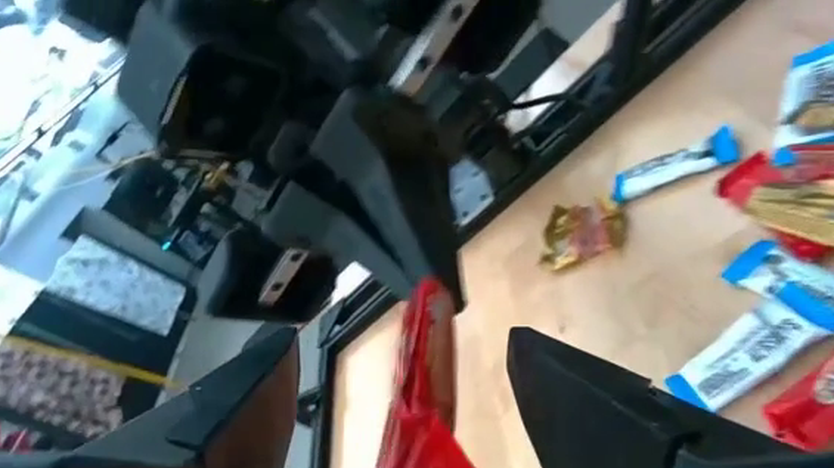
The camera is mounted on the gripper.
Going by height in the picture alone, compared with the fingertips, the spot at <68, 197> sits higher.
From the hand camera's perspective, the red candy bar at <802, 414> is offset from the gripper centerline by 9 centimeters down.
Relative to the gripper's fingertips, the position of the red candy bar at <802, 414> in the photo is lower.
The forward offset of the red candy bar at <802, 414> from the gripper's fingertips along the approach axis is 10 centimeters.
